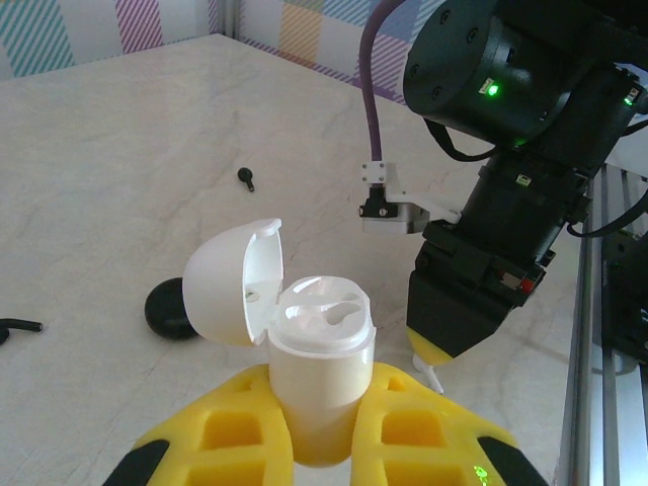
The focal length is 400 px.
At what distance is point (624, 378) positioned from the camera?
1.053ft

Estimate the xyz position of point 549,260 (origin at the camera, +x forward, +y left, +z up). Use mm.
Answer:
(249, -146, -10)

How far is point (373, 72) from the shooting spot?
2.448ft

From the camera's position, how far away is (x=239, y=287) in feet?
0.228

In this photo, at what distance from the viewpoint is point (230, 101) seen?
56.8 centimetres

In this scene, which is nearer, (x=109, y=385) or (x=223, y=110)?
(x=109, y=385)

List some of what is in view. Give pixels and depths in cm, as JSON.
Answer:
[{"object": "open case", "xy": [319, 354], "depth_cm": 6.8}]

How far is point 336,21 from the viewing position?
73.1 centimetres

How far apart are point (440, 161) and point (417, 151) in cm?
3.5

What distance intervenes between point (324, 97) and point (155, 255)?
41.6cm

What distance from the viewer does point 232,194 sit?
1.343 ft

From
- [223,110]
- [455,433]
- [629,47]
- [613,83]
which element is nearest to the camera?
[455,433]

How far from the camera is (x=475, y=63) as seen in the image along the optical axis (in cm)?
16.5

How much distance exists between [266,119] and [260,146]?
0.240 feet

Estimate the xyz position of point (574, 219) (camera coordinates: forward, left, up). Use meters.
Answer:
(0.221, -0.144, 0.014)

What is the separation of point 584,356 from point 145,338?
0.349 metres

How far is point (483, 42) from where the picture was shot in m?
0.163

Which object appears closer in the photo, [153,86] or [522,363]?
[522,363]
